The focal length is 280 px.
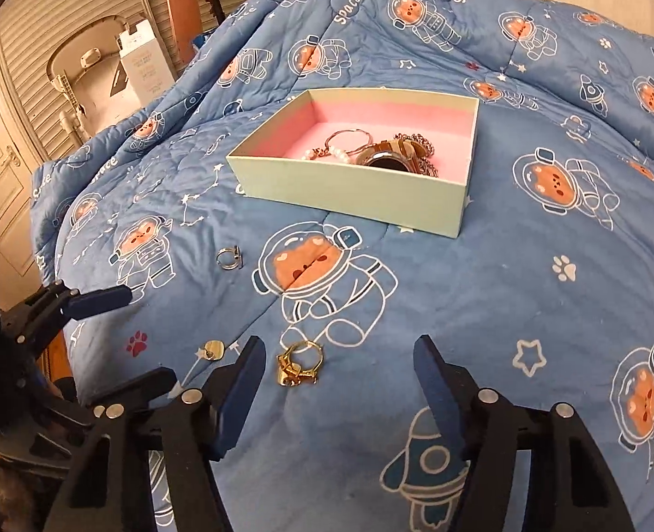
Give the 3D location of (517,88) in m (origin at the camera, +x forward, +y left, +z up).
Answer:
(0.305, -0.296, 0.280)

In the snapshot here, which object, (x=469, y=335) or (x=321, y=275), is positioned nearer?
(x=469, y=335)

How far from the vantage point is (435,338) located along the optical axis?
0.461 ft

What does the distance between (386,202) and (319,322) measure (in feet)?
0.30

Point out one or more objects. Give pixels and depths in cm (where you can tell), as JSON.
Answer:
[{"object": "watch", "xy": [384, 158], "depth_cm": 19.5}, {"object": "pearl bracelet", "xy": [339, 148]}, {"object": "gold ring", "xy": [299, 365]}, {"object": "blanket", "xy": [500, 291], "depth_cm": 14.6}]

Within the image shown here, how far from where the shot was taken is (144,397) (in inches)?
4.28

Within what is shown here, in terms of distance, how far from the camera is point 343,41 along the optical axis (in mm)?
362

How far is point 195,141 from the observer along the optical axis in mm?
399

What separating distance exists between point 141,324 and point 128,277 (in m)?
0.07

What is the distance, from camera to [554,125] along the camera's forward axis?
8.30 inches

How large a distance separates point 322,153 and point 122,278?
23.6cm

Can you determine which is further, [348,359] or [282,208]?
[282,208]

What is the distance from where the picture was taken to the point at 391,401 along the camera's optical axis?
12.5 cm

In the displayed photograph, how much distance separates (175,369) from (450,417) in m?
0.16

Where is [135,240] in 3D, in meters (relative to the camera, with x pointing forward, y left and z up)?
(0.255, 0.206, 0.027)

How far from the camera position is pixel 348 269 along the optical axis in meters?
0.18

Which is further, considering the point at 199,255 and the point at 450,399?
the point at 199,255

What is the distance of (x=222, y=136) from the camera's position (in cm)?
37.8
